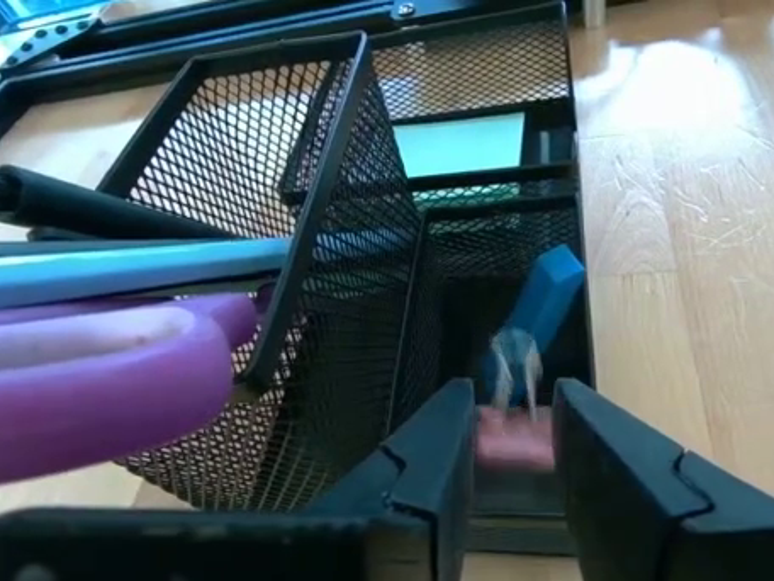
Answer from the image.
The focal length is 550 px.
Where do I need to move, side to side and up and down, to be pointing at the green notepad at (457, 145)? -> Left 0.9 cm; up 4.1 cm
Please find the distance between the blue block at (545, 293) and the gripper's fingertips. -> ~5.8 cm
How far is the green notepad at (457, 145) in front of your fingers, counting only the gripper's forward direction? -> ~16.2 cm
